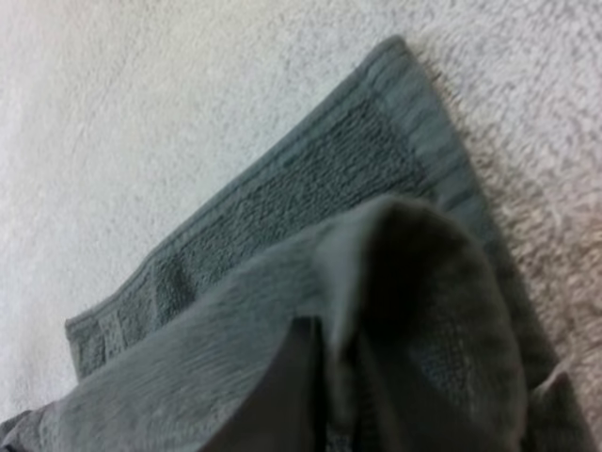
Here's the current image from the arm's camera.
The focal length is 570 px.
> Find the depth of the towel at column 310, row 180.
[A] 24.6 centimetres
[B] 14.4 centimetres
[B]
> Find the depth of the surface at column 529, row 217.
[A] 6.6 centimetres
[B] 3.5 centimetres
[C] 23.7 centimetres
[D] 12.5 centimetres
[D]
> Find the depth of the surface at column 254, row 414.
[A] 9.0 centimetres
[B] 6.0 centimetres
[B]
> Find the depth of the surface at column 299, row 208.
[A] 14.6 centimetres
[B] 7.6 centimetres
[A]
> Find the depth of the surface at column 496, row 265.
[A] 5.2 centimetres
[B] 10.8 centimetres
[B]
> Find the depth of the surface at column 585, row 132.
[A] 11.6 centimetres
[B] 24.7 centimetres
[A]
